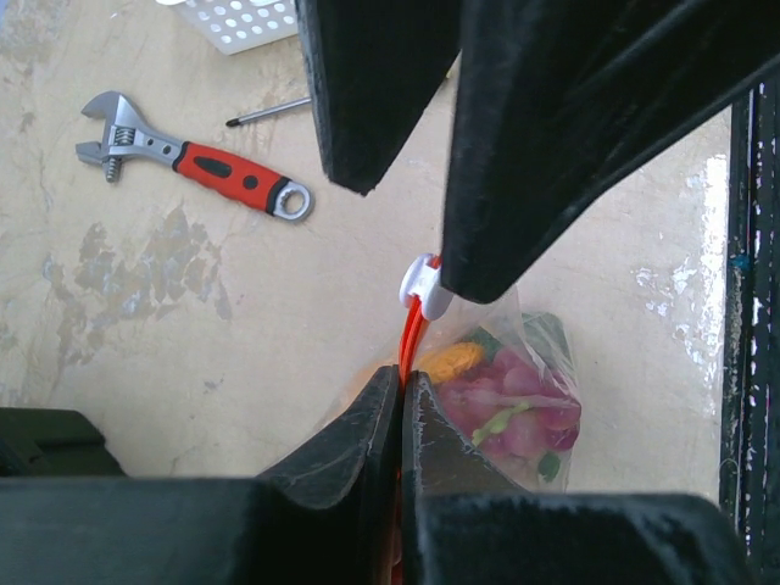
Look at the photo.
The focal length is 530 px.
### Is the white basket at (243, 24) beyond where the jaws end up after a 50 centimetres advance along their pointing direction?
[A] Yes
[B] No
B

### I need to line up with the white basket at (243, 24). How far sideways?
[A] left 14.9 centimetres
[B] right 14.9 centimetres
A

